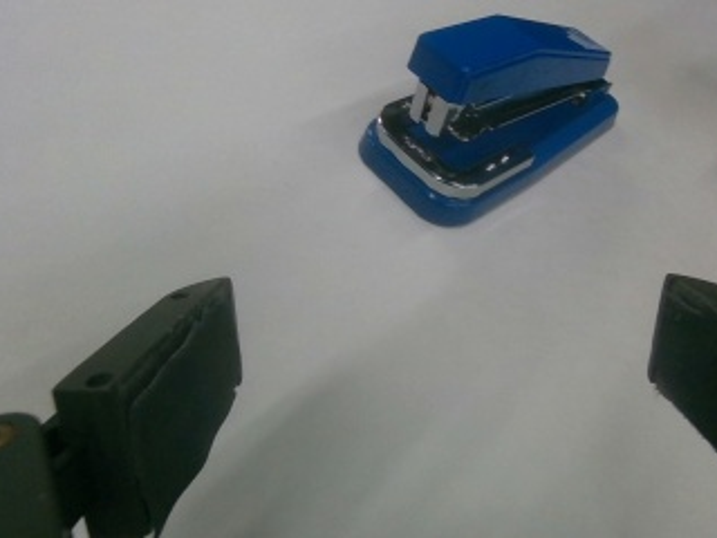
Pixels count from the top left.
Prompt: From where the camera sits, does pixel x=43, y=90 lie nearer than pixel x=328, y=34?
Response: Yes

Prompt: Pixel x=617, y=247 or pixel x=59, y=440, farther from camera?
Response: Pixel x=617, y=247

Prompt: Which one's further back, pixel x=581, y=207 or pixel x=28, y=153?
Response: Pixel x=581, y=207

